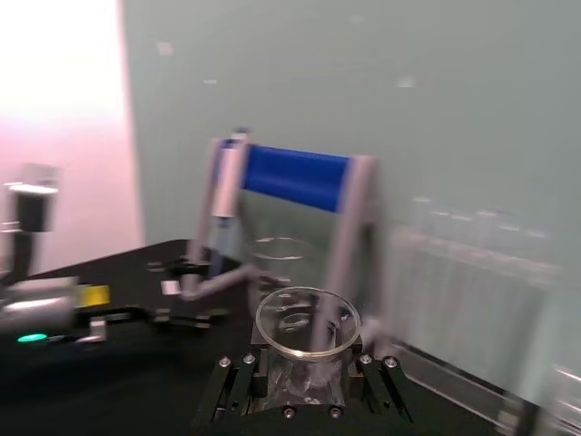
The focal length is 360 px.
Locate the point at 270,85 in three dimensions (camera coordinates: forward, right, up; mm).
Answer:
(613, -30, 227)

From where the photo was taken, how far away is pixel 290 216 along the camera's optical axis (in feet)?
2.135

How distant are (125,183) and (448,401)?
964 mm

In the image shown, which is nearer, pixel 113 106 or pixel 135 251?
pixel 135 251

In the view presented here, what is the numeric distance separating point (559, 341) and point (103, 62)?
42.56 inches

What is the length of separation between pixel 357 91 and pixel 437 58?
11.5 centimetres

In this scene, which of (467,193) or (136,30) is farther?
(136,30)

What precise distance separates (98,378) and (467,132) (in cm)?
52.9

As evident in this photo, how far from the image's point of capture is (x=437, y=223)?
1.328 ft

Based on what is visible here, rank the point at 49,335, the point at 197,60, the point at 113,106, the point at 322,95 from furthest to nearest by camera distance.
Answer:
the point at 113,106, the point at 197,60, the point at 322,95, the point at 49,335

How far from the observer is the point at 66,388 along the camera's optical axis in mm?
415

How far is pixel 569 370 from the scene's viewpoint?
0.385 metres

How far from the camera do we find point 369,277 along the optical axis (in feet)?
1.679

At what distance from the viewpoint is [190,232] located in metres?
0.905

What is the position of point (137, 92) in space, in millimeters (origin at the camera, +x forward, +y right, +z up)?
(944, -400, 335)

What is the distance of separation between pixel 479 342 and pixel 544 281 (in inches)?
4.48

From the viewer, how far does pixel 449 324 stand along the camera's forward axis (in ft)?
1.535

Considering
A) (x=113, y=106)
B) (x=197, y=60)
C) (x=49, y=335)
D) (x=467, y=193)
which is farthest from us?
(x=113, y=106)

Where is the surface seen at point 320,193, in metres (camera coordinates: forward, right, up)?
(0.454, 0.040, 0.031)

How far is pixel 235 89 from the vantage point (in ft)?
2.224

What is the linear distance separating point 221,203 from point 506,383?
446 millimetres

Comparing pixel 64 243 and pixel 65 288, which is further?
pixel 64 243

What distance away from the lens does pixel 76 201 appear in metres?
0.962
